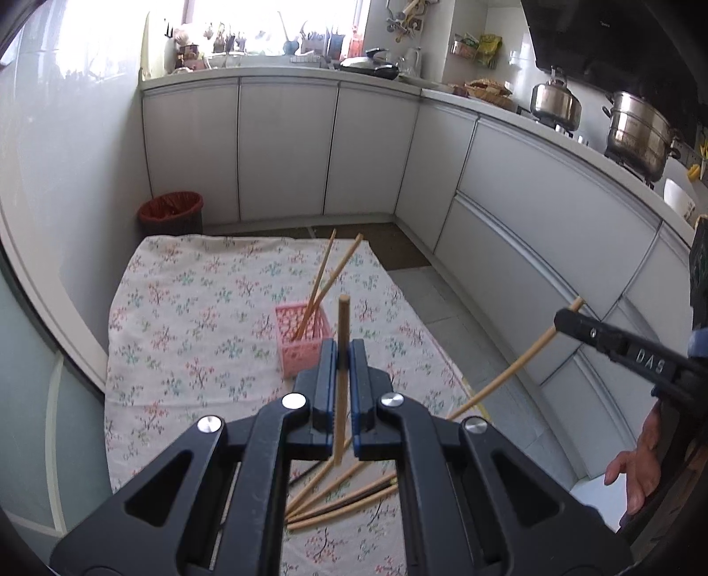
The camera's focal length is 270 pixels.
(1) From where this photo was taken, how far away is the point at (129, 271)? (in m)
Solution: Close to 0.466 metres.
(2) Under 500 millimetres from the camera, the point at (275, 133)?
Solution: no
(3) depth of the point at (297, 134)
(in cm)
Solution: The point at (297, 134) sits about 99.1 centimetres away.
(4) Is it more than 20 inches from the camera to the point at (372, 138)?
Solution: yes
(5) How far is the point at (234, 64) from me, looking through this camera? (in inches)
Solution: Somewhere near 36.3 inches.
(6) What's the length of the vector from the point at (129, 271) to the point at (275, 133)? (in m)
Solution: About 0.775 metres, straight-line.
